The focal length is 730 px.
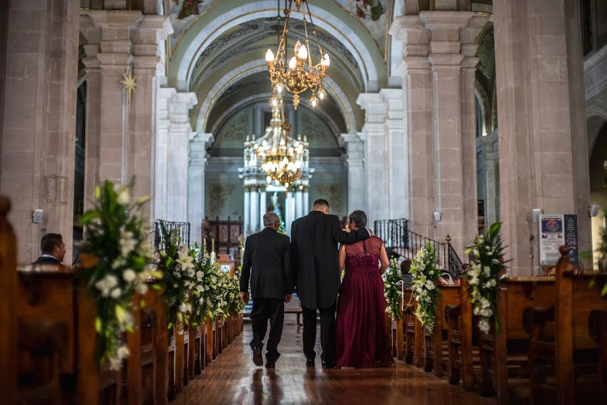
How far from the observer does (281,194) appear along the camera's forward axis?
36.7 m

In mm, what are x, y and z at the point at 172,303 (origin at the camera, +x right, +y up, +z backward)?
(-1087, -836, -6051)

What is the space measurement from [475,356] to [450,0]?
36.0 ft

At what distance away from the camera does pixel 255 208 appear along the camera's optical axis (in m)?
35.6

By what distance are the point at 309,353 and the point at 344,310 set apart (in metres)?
0.62

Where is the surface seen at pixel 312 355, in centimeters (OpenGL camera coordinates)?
(10, -174, -833)

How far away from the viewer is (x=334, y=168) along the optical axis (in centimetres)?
3769

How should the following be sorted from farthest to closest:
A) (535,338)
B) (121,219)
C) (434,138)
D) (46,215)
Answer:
1. (434,138)
2. (46,215)
3. (535,338)
4. (121,219)

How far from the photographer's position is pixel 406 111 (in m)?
17.5

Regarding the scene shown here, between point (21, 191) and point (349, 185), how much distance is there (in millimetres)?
22518

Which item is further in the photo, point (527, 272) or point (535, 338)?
point (527, 272)

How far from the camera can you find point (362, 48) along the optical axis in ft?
78.6

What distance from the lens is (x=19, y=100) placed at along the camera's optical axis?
10219mm

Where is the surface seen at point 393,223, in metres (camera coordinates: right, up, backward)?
(2.73, -0.64, -22.09)

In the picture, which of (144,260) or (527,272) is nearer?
(144,260)

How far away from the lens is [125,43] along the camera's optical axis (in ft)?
51.7

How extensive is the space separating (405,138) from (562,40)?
7230 mm

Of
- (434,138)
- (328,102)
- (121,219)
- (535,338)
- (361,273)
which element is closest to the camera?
(121,219)

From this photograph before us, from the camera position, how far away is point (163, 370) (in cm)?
572

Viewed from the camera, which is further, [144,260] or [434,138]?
[434,138]

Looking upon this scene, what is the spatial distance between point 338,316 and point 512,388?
2.97 meters

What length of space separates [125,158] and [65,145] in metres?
5.01

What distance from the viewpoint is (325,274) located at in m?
8.22
